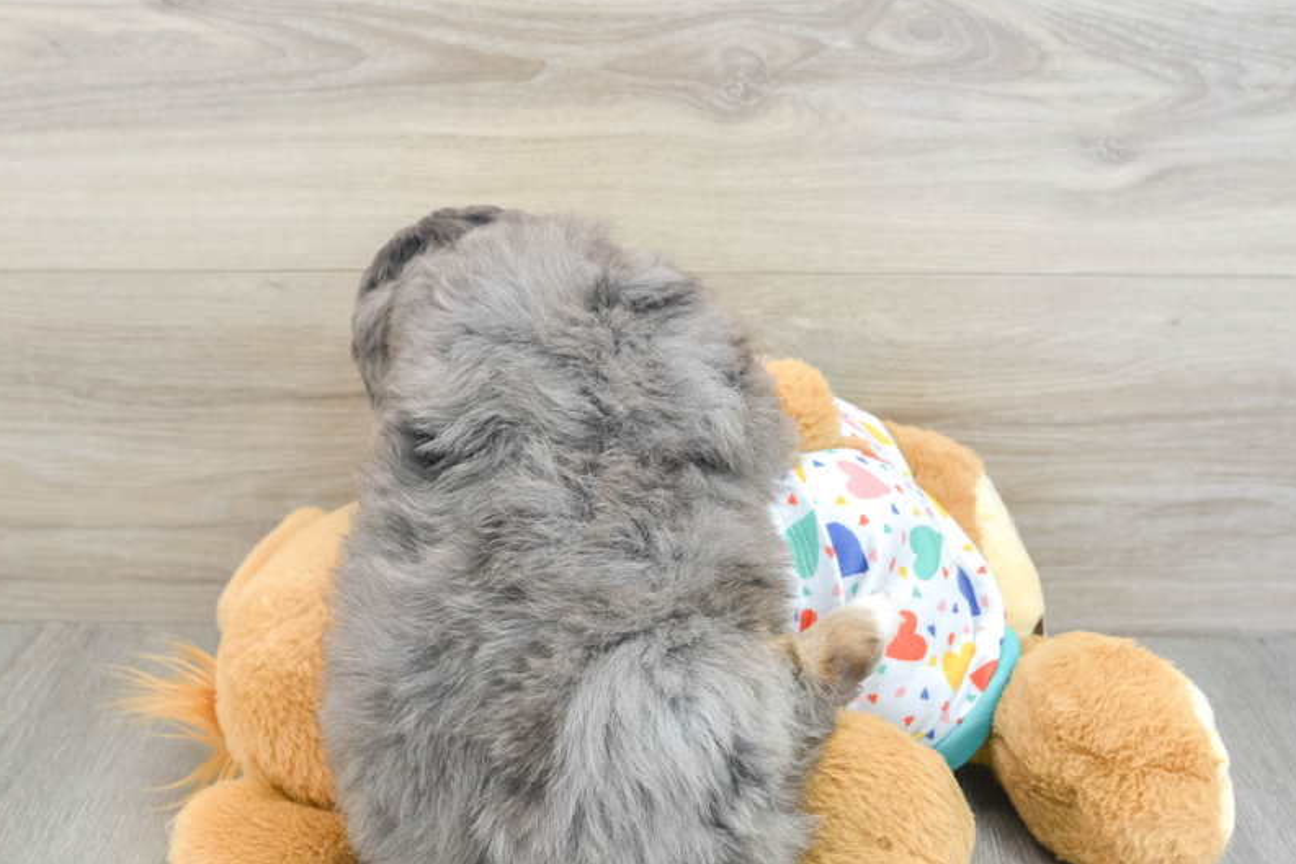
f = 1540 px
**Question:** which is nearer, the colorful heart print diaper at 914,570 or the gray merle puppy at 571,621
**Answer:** gray merle puppy

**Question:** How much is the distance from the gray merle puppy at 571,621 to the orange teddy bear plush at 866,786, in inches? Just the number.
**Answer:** 5.1

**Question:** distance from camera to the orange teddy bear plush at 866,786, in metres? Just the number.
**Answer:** 0.529

